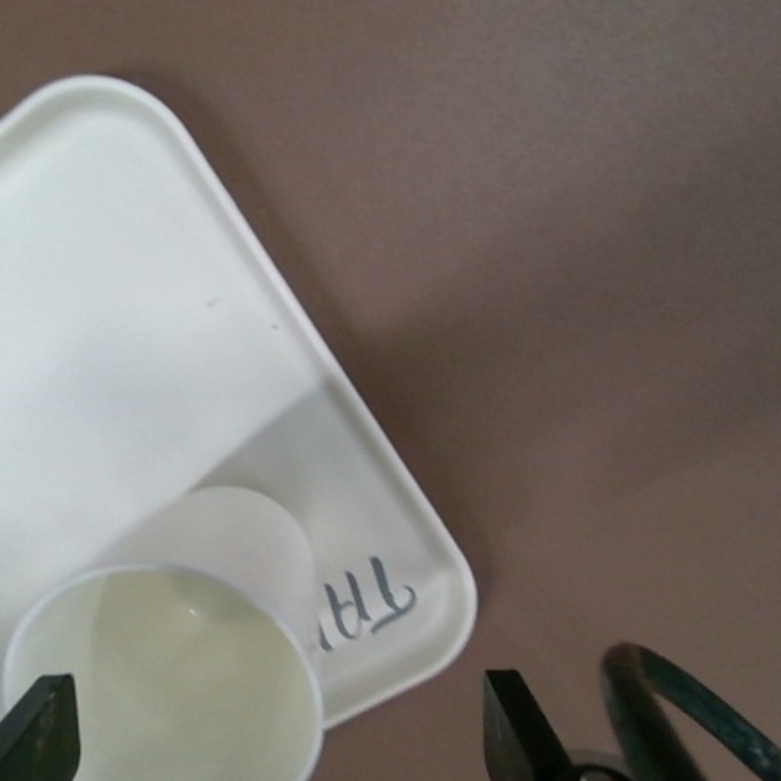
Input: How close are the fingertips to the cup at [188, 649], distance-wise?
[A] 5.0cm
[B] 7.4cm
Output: B
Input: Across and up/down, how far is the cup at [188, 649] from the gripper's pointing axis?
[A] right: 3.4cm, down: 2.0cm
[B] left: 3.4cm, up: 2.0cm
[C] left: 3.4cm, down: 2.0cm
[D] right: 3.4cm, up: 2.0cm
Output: C
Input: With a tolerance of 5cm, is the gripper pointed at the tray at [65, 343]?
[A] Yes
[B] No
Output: B
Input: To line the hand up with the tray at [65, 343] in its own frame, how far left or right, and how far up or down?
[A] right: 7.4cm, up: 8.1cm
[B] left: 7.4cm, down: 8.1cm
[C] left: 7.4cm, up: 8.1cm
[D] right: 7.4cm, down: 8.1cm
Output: C
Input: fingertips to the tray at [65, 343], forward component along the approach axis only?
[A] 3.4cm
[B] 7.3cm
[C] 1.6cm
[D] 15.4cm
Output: B
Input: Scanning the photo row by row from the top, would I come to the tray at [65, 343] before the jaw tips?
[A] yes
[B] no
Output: A
